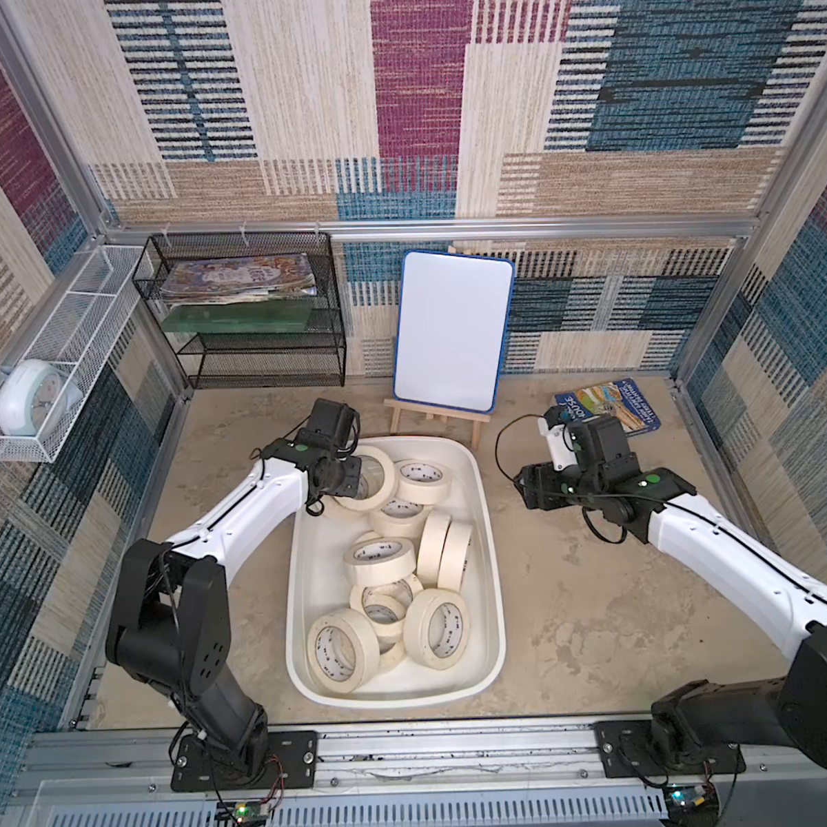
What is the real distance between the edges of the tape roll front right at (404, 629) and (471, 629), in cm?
12.2
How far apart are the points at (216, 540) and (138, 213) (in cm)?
73.4
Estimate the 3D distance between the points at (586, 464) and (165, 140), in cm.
82.8
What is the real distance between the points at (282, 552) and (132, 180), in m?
0.685
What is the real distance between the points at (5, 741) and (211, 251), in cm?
84.8
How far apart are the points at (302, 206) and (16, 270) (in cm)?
45.2
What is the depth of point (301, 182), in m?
0.915
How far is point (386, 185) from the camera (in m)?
0.923
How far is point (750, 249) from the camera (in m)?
0.997
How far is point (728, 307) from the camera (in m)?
1.096
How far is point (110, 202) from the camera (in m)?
0.929
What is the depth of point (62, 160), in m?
0.842
